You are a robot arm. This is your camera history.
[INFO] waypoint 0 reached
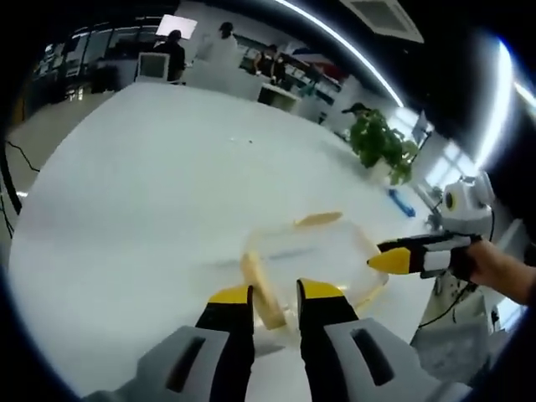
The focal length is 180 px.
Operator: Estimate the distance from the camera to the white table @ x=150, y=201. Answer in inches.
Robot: 7.9
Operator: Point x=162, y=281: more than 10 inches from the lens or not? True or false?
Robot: False.
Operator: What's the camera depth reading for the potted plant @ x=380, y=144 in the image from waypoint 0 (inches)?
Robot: 23.8
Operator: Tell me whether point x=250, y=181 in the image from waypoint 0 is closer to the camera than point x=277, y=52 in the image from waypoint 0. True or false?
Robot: True.
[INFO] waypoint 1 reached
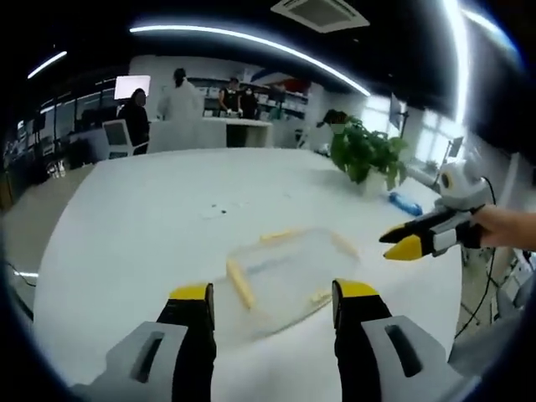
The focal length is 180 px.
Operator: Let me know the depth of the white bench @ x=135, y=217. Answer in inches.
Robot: 12.7
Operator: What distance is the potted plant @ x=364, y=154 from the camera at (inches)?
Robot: 23.0
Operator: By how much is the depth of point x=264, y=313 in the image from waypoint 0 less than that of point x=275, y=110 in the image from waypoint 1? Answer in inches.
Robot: 117.6
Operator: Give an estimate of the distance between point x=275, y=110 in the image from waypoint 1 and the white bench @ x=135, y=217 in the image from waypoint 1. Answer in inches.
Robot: 130.5
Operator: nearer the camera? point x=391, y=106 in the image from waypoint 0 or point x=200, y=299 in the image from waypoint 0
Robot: point x=200, y=299 in the image from waypoint 0
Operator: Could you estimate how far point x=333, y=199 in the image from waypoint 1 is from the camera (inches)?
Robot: 22.6
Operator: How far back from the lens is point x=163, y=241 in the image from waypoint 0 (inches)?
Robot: 6.9
